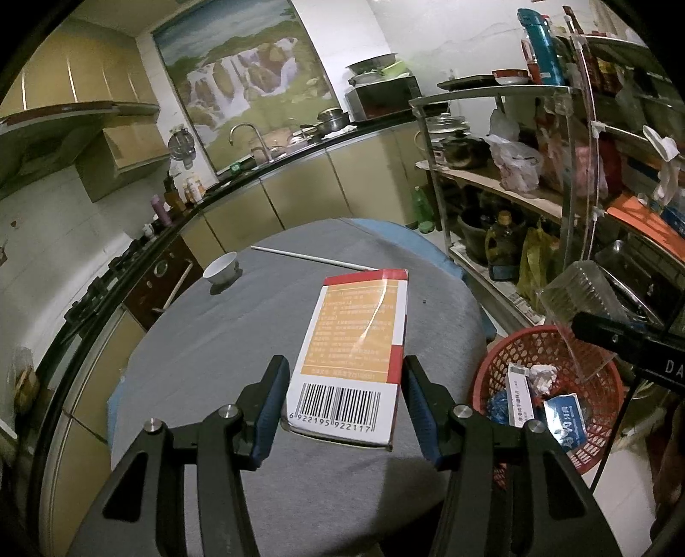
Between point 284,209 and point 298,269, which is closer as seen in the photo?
point 298,269

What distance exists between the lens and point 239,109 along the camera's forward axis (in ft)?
5.207

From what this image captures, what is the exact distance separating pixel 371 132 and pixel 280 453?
5.311 feet

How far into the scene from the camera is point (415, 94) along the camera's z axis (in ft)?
4.461

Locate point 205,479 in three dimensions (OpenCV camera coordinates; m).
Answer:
(-0.034, 0.046, 0.046)

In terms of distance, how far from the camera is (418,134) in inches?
54.79

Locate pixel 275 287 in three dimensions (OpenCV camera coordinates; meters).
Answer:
(-0.150, -0.013, 0.585)

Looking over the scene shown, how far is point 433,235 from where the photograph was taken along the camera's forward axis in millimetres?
1627

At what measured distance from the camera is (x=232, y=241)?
5.230 feet

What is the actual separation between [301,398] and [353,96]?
1.906 meters

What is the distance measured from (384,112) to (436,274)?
154.8 centimetres

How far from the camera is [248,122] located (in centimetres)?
166.5

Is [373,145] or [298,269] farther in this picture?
[373,145]

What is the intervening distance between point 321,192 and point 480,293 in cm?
107.2

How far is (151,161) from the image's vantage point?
1.327 m

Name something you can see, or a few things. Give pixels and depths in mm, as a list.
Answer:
- cardboard box [355,351]: 107 mm

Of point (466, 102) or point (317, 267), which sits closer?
point (317, 267)

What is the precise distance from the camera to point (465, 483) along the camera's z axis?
0.153ft
